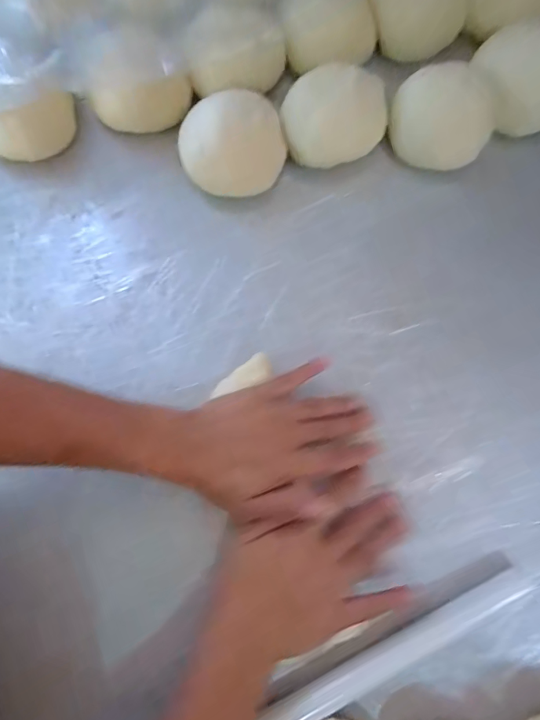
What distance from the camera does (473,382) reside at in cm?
38.5

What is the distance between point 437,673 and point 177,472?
9.73 inches

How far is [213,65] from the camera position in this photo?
0.396m

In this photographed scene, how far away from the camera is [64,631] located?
0.354 meters

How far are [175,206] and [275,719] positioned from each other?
425mm

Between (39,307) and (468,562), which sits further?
(39,307)

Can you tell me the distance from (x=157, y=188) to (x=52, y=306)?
149mm

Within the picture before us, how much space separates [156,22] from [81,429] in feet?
1.145

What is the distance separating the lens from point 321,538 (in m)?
0.325

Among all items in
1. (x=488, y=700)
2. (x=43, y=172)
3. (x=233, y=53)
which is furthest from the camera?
(x=43, y=172)

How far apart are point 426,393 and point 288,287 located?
0.152 meters

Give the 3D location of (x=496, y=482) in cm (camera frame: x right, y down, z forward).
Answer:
(18.5, 10.0, 36.4)

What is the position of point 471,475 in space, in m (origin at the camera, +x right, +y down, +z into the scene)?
(0.166, 0.094, 0.366)

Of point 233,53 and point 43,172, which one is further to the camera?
point 43,172

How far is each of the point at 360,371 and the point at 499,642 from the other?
0.756 ft

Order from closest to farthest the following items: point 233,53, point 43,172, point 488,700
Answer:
point 488,700
point 233,53
point 43,172

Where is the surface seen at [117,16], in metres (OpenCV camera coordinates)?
(-0.132, -0.297, 0.385)

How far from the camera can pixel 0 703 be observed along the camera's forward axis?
1.097 ft

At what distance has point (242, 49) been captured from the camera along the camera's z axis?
1.309 ft

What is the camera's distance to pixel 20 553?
0.373 m

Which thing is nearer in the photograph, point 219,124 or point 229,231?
point 219,124

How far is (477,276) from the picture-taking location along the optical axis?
1.345 feet

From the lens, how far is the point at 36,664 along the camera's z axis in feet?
1.125
